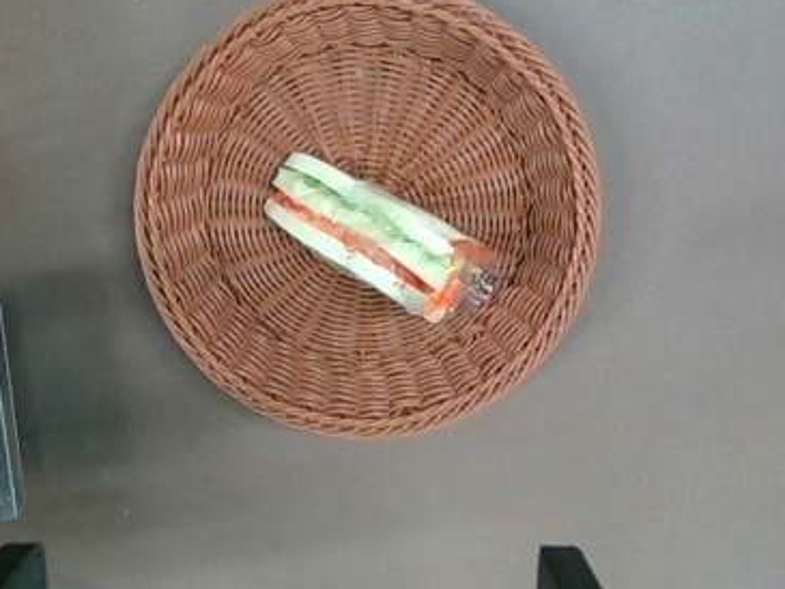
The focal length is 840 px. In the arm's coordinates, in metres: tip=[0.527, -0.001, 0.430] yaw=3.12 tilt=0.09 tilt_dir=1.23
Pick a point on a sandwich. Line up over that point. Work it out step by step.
Sandwich: at (377, 235)
Where the gripper would land: (352, 239)
Gap right in the image: about 0.015 m
Gap up in the image: about 0.003 m
Image right, in the arm's axes = (cos(yaw), sin(yaw)) = (cos(3.12), sin(3.12)) = (-1.000, 0.022)
Image up, in the arm's axes = (-sin(yaw), cos(yaw)) = (-0.022, -1.000)
Move = gap right * image right + gap up * image up = 0.015 * (-1.000, 0.022) + 0.003 * (-0.022, -1.000) = (-0.015, -0.003) m
New position = tip + move = (0.527, -0.001) + (-0.015, -0.003) = (0.512, -0.004) m
Length of the move = sqrt((-0.015)^2 + (-0.003)^2) = 0.015 m
Lined up already (within 0.02 m)? 0.015 < 0.02, so yes
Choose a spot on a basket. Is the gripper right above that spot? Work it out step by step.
Basket: at (233, 345)
Where the gripper would land: (352, 239)
Gap right in the image: about -0.083 m
Gap up in the image: about -0.083 m
Image right, in the arm's axes = (cos(yaw), sin(yaw)) = (cos(3.12), sin(3.12)) = (-1.000, 0.022)
Image up, in the arm's axes = (-sin(yaw), cos(yaw)) = (-0.022, -1.000)
Move = gap right * image right + gap up * image up = -0.083 * (-1.000, 0.022) + (-0.083) * (-0.022, -1.000) = (0.085, 0.081) m
New position = tip + move = (0.527, -0.001) + (0.085, 0.081) = (0.612, 0.080) m
Length of the move = sqrt(0.085^2 + 0.081^2) = 0.117 m
Lined up (within 0.02 m)? 0.117 >= 0.02, so no
